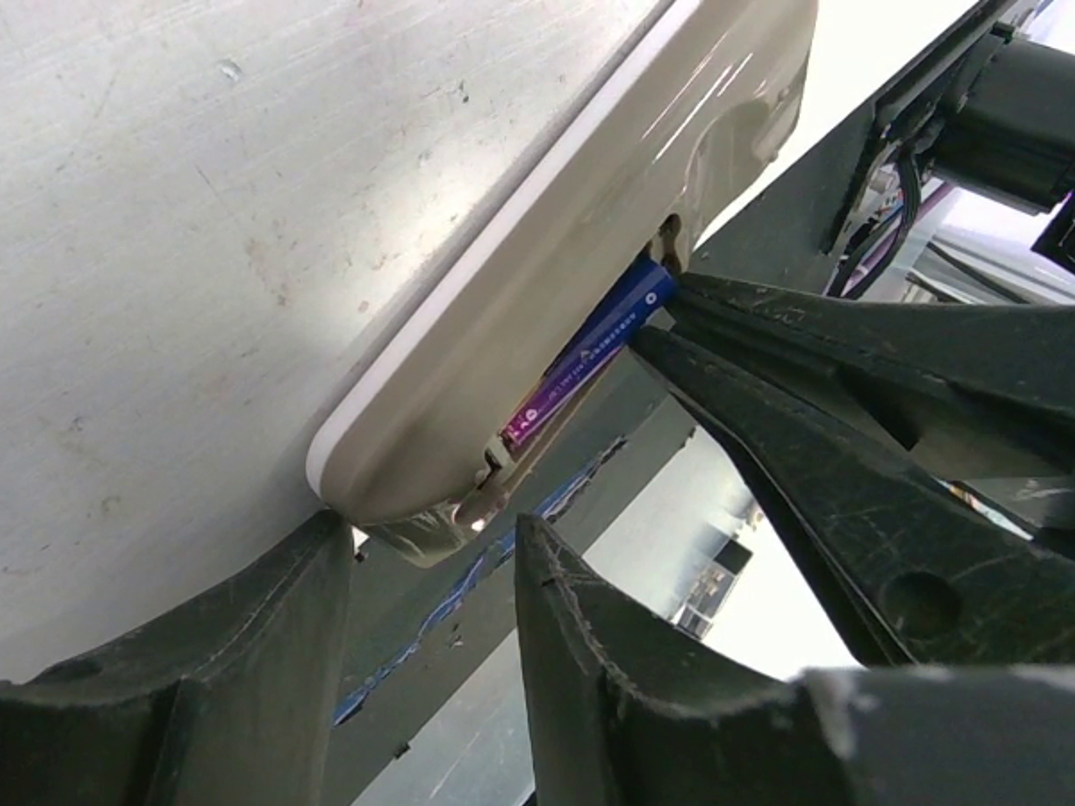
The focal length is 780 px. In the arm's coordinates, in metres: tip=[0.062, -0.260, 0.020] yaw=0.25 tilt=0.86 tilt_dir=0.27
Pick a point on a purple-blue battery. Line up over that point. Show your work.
Purple-blue battery: at (589, 347)
Going straight down, the gripper lands at: (430, 526)
Gap right in the image ≈ 0.036 m
Gap up in the image ≈ 0.025 m
Image right, in the arm's axes = (cos(yaw), sin(yaw)) = (cos(0.25), sin(0.25)) = (0.969, 0.247)
Image up, in the arm's axes = (-sin(yaw), cos(yaw)) = (-0.247, 0.969)
Move = gap right × image right + gap up × image up = 0.036 × (0.969, 0.247) + 0.025 × (-0.247, 0.969) = (0.029, 0.033) m
Goal = tip + move = (0.062, -0.260) + (0.029, 0.033) = (0.091, -0.227) m
Length of the move = √(0.029² + 0.033²) = 0.044 m
Lined up before moving (within 0.02 m)? 0.044 ≥ 0.02, so no
